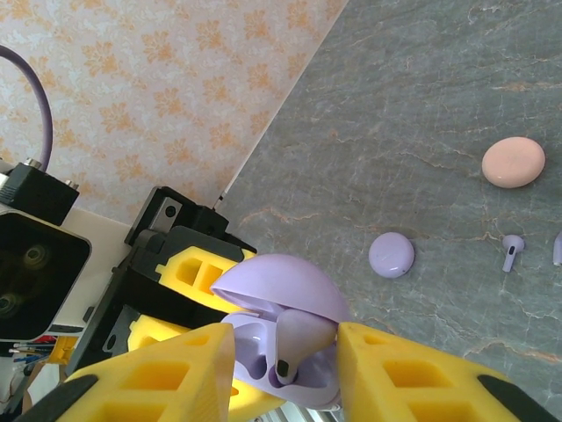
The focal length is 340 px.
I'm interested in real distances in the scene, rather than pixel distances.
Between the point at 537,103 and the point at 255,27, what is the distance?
19.79 inches

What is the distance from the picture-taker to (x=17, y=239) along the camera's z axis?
11.3 centimetres

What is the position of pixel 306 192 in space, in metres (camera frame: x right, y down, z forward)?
(0.034, -0.024, 0.516)

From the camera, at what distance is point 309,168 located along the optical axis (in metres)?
0.53

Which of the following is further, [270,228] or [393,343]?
[270,228]

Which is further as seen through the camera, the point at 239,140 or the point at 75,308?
the point at 239,140

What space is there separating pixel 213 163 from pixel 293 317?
0.66 meters

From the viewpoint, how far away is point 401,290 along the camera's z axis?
0.36 m

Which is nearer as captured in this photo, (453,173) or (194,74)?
(453,173)

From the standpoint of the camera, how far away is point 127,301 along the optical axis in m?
0.15

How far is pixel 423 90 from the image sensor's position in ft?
1.43

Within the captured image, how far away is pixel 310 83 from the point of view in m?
0.62

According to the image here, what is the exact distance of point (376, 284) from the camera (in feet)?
1.25

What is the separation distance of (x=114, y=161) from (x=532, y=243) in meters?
0.63

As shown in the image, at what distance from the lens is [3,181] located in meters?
0.12

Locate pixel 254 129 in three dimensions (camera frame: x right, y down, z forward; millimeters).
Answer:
(-66, -169, 742)

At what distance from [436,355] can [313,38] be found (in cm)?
75.7
